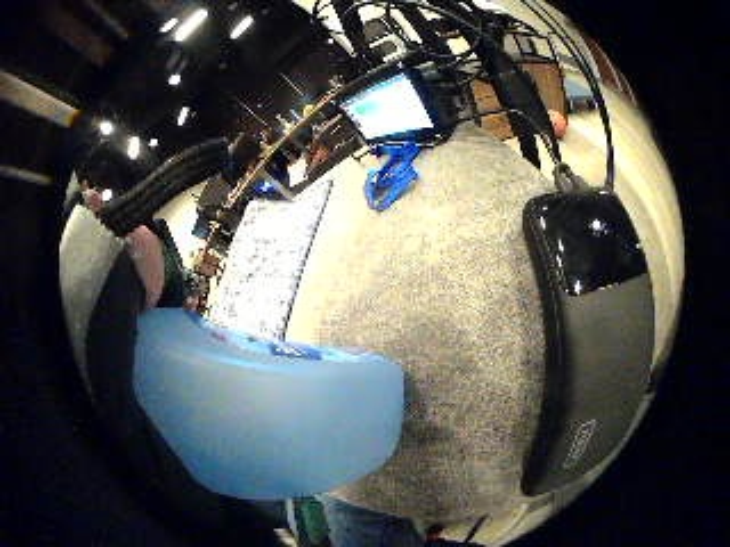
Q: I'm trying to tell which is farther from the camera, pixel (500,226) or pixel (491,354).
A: Pixel (500,226).
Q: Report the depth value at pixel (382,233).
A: 0.216m.
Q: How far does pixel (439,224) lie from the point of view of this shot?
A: 0.171m.
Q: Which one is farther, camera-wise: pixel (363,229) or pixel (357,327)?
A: Pixel (363,229).
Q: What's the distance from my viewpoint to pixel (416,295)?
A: 0.151m.
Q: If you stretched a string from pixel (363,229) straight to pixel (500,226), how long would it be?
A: 0.170m.
